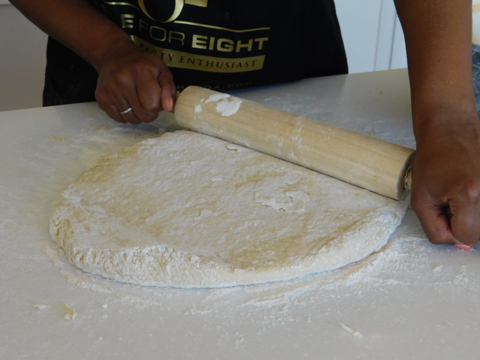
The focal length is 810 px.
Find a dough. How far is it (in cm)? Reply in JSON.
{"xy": [213, 217], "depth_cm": 83.4}
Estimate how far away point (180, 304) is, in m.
0.76
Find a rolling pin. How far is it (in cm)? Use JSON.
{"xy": [298, 139], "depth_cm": 92.3}
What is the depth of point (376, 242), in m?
0.81
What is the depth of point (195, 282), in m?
0.77
